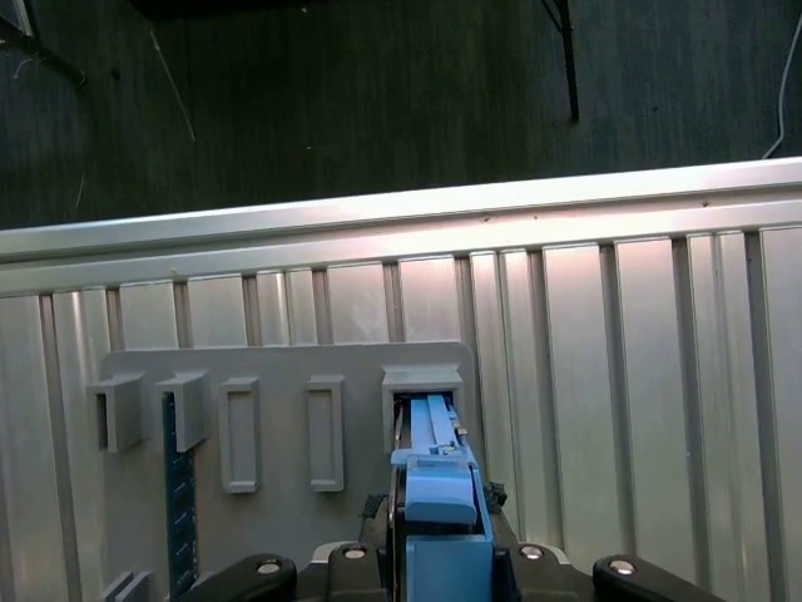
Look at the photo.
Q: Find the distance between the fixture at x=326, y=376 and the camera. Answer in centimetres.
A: 26.7 cm
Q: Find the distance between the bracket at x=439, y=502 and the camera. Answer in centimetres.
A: 11.5 cm
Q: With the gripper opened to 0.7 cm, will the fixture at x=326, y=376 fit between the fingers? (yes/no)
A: no
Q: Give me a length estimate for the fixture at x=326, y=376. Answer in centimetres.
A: 6.1 cm
